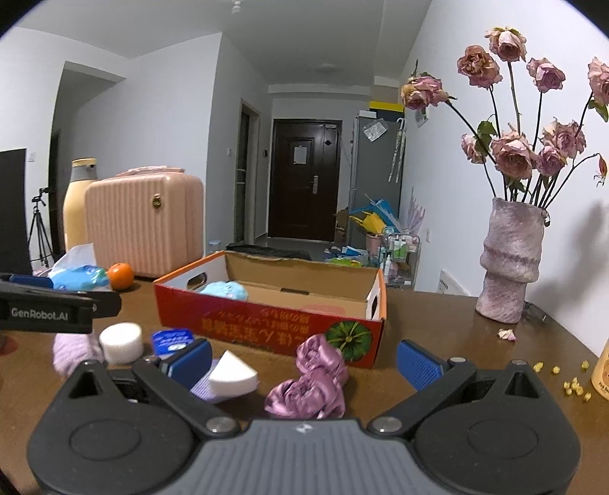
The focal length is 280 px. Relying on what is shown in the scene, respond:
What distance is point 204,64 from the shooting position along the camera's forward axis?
2232 mm

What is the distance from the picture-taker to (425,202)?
6.147 feet

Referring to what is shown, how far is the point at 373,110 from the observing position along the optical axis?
272.5 cm

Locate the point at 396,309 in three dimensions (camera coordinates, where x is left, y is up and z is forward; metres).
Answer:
(-0.174, -0.066, 0.521)

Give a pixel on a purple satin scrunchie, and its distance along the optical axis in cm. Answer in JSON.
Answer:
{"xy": [314, 381], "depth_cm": 23.0}

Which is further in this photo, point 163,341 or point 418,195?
point 418,195

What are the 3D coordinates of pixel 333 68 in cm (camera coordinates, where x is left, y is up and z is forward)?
(-39.1, 289.9, 320.3)

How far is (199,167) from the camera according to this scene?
258.9cm

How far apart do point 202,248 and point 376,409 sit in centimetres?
55.2

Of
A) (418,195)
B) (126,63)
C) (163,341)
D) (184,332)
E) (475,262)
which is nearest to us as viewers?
(163,341)

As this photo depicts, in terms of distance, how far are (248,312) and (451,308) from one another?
41.5cm

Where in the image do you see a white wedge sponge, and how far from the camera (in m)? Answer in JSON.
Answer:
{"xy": [232, 375], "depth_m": 0.231}

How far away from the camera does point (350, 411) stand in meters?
0.26

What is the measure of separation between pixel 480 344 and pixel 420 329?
0.11m

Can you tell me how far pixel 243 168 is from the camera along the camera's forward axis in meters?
3.79

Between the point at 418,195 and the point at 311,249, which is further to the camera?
the point at 311,249

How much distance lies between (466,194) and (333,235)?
373.9 cm

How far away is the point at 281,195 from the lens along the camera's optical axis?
4.76 metres

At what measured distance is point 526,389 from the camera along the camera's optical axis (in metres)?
0.07
